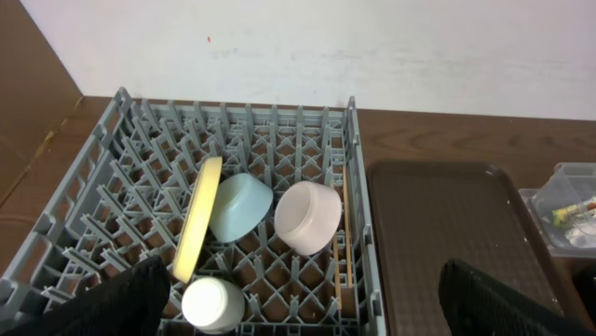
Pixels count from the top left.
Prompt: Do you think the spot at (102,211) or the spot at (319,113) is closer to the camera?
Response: The spot at (102,211).

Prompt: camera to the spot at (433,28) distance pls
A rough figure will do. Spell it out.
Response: Sixty centimetres.

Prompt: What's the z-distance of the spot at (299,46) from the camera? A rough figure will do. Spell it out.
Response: Sixty-four centimetres.

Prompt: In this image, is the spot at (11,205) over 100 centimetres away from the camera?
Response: No.

